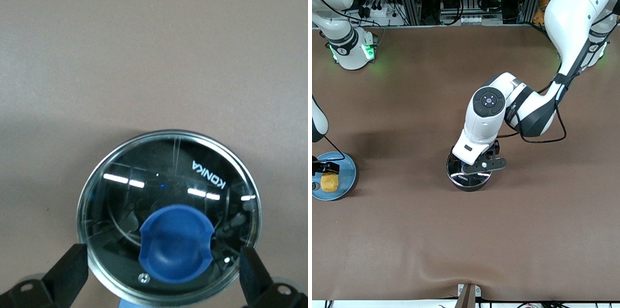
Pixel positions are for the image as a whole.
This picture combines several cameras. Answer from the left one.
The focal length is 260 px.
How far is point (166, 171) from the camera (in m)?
0.236
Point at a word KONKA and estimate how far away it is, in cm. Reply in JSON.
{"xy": [209, 175], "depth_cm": 23.2}
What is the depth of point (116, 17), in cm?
28.8
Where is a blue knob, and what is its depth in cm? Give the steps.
Position in the image: (175, 243)
Endpoints: (174, 283), (178, 203)
Apparent size = √((178 − 174)² + (283 − 203)²) = 80 px
Real size ≈ 5.8 cm
Distance from the camera = focal length × real size / apparent size = 260 × 5.8 / 80 = 18.9 cm
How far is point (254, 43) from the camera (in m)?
0.305
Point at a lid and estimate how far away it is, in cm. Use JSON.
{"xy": [169, 227], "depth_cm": 18.3}
